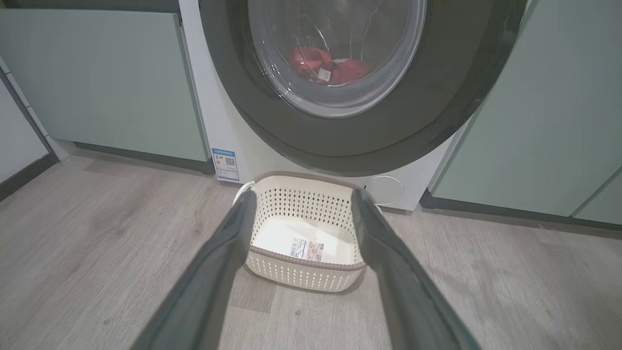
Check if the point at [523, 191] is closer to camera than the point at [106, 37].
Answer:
no
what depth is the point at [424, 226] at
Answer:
~729mm
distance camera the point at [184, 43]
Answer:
~520mm
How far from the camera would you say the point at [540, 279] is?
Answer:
~613mm
